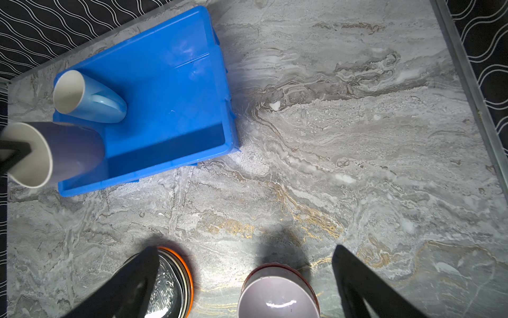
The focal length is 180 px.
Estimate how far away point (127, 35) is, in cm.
46.8
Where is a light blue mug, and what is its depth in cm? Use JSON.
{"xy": [83, 98], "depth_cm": 33.5}
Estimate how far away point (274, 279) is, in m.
0.25
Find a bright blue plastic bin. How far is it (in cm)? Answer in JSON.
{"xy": [164, 70], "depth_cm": 41.4}
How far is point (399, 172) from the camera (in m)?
0.29
